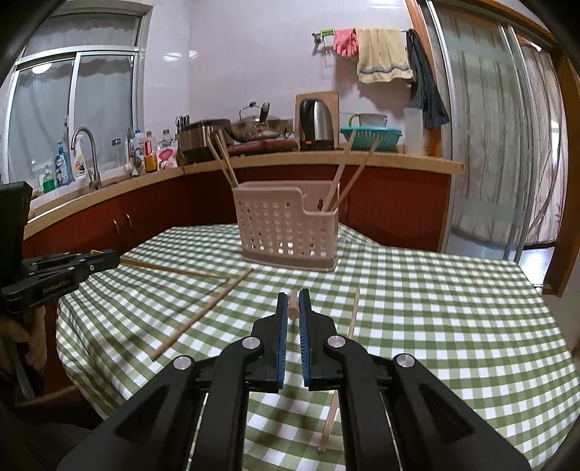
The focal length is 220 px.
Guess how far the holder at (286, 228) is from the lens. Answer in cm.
approximately 37.3 centimetres
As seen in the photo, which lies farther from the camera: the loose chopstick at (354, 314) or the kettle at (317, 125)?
the kettle
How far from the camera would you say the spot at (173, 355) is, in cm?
approximately 22.4 centimetres
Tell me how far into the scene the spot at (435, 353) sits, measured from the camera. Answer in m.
approximately 0.198 metres
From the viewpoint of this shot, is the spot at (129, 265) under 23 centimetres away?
no
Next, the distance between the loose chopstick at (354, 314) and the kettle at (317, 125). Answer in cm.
approximately 76.7 centimetres
